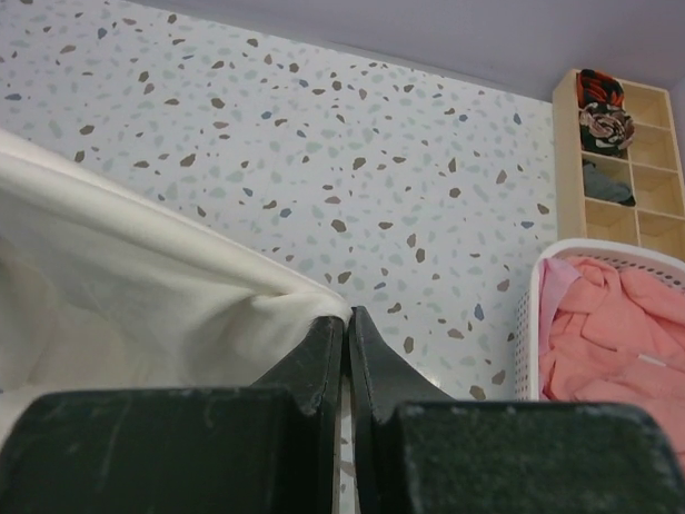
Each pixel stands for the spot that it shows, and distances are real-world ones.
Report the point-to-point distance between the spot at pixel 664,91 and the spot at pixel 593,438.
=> 83 cm
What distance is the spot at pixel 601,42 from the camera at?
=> 62 cm
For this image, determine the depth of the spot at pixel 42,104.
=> 59 cm
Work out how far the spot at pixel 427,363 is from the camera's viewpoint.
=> 52 cm
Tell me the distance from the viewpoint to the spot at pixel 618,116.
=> 61 cm
